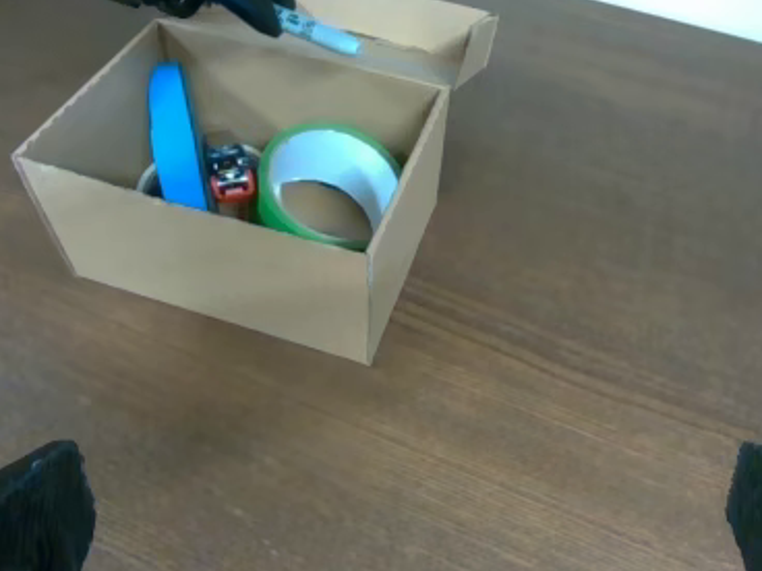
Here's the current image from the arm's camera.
- Tell me if the tool tip is pointed at the box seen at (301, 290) with no more than 0.05m of miss.
- No
- Tell me if the tool tip is pointed at the tape roll seen at (324, 152) with no more than 0.048m of miss.
- No
- In this picture, how far from the camera is the box?
- Approx. 0.338m
